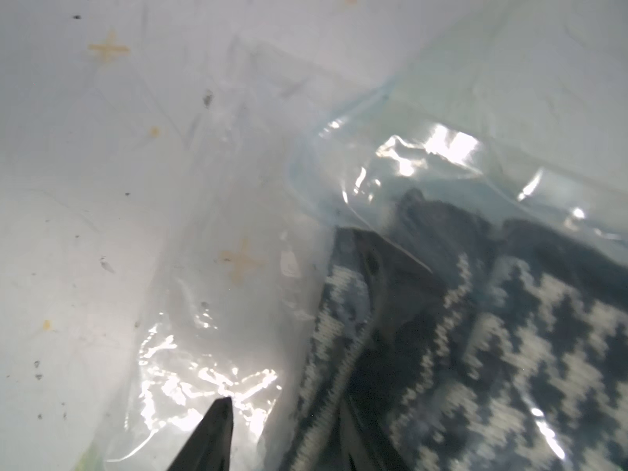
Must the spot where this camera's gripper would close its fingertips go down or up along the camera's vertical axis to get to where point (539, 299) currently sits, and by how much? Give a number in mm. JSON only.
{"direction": "up", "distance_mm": 34}

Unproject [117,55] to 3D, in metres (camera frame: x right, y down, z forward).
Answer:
(-0.110, -0.094, 0.142)

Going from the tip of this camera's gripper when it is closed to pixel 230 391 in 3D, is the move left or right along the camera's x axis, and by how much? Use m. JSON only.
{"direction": "left", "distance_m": 0.033}

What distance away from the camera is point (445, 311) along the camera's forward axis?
0.10 metres

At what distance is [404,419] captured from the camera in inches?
3.75

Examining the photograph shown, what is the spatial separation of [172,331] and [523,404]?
150mm

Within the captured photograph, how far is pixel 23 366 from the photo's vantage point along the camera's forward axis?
123mm

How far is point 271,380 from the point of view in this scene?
12.9cm

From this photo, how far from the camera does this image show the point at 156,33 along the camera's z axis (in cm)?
14.4

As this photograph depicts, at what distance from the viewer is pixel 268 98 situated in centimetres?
14.3

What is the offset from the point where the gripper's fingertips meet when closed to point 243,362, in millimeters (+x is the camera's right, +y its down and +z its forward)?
(-26, 5, 37)

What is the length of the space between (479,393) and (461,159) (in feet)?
0.33

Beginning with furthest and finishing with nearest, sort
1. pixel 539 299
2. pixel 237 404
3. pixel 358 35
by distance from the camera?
pixel 358 35, pixel 237 404, pixel 539 299

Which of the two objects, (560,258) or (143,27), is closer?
(560,258)

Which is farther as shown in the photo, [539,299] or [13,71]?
[13,71]

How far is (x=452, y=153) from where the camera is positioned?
0.14 metres

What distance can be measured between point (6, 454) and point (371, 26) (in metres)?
0.29

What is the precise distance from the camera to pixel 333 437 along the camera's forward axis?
0.10 metres

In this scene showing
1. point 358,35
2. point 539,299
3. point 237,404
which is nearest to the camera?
point 539,299

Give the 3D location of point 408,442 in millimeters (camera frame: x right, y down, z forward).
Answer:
(33, 69, 94)

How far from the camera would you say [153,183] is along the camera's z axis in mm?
136

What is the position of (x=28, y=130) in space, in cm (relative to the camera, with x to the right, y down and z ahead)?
(-16.1, -5.6, 13.6)

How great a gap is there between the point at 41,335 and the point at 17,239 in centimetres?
5.2

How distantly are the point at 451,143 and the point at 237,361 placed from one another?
150mm

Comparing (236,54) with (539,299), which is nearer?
(539,299)

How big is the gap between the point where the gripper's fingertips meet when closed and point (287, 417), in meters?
0.05

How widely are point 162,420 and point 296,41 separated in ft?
0.65
